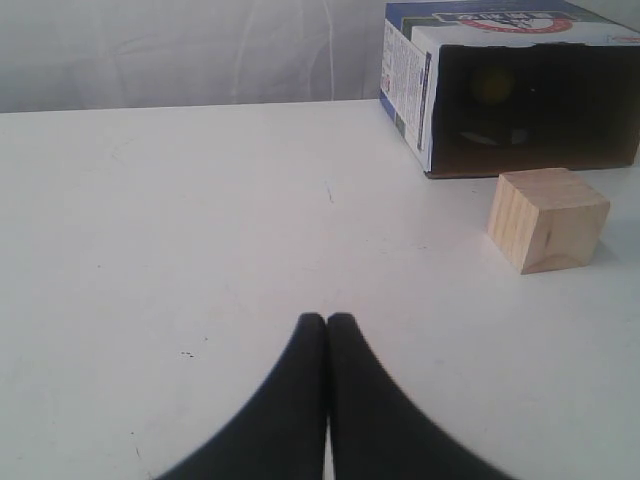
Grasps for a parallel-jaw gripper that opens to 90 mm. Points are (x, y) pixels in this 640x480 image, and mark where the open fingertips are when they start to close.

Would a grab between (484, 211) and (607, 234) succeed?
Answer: Yes

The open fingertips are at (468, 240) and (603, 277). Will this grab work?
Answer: No

